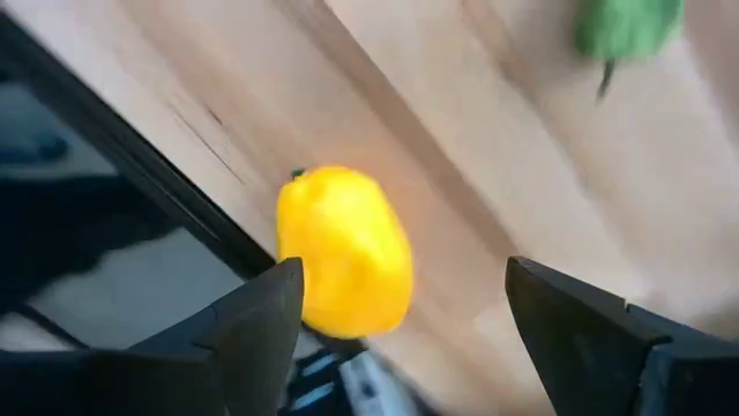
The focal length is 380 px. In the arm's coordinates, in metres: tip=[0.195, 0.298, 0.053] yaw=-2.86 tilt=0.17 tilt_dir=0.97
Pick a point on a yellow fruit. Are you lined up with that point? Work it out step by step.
Yellow fruit: at (345, 252)
Going straight down, the gripper lands at: (419, 190)
Offset right in the picture ≈ -0.024 m
Offset up in the picture ≈ -0.006 m
Picture right, in the arm's axes = (cos(yaw), sin(yaw)) = (cos(-2.86), sin(-2.86)) = (-0.961, -0.278)
Picture up, in the arm's axes = (-sin(yaw), cos(yaw)) = (0.278, -0.961)
Move = offset right * picture right + offset up * picture up = -0.024 * (-0.961, -0.278) + (-0.006) * (0.278, -0.961) = (0.021, 0.012) m
Goal = tip + move = (0.195, 0.298) + (0.021, 0.012) = (0.216, 0.310) m
Distance to move = sqrt(0.021^2 + 0.012^2) = 0.024 m
Lined up (within 0.02 m)? 0.024 >= 0.02, so no
